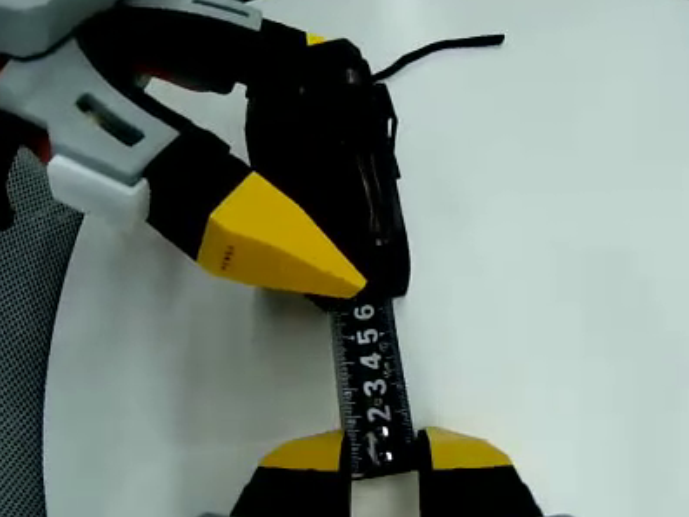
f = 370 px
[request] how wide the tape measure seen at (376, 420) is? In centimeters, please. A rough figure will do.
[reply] Approx. 2cm
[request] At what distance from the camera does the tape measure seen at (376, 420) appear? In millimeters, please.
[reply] Approx. 109mm
